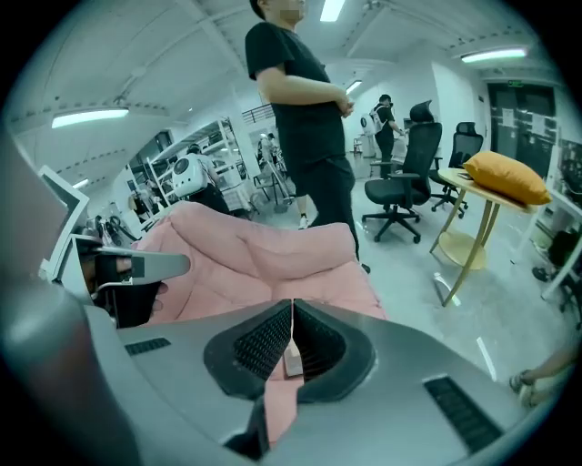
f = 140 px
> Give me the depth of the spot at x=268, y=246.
About 50 centimetres.
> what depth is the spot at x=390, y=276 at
About 86 centimetres.
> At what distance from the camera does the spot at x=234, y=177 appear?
About 181 centimetres.
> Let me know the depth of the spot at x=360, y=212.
About 163 centimetres.
